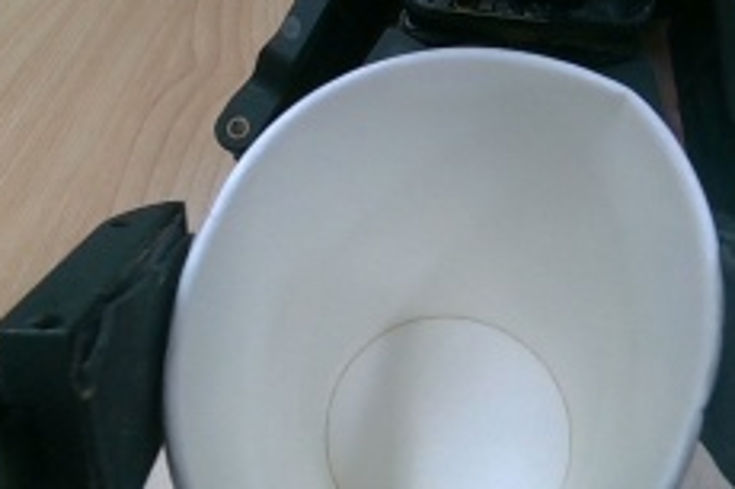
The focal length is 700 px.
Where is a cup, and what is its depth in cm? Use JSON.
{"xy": [445, 356], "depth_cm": 12.7}
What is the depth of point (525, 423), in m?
0.12
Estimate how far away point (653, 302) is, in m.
0.09
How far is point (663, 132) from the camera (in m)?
0.09
